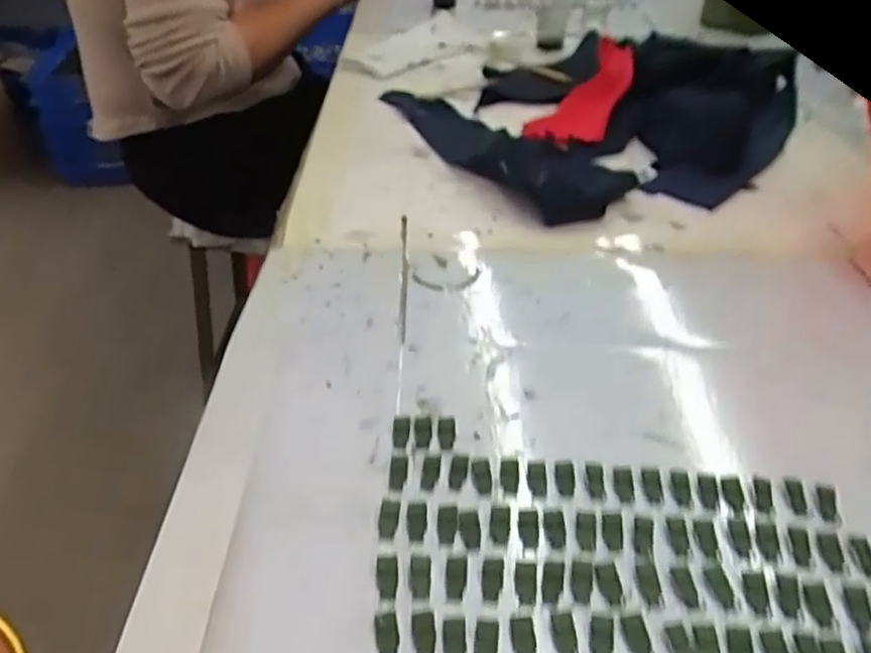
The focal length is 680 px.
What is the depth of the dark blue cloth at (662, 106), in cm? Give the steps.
Opposite edges: (382, 101), (797, 54)
Physical size ≈ 31.5 cm
Size in the image = √((797 − 382)² + (101 − 54)²) = 418 px
Depth = focal length × physical size / size in the image = 680 × 31.5 / 418 = 51.2 cm
